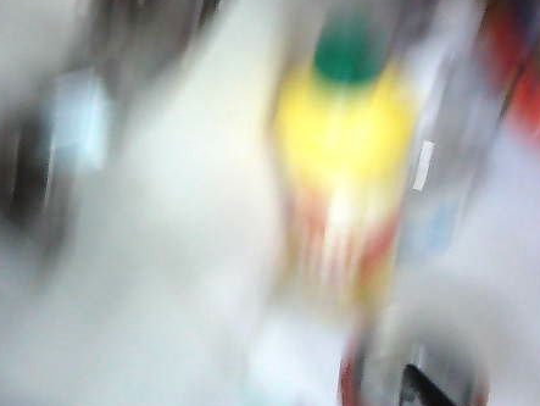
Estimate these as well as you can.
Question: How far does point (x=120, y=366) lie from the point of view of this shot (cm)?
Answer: 28.6

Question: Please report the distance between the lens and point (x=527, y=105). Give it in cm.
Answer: 33.3

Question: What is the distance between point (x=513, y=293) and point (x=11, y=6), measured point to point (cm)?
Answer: 37.4

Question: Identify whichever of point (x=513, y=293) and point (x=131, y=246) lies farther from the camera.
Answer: point (x=513, y=293)

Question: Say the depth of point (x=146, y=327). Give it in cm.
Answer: 28.7

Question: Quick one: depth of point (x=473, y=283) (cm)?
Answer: 38.4

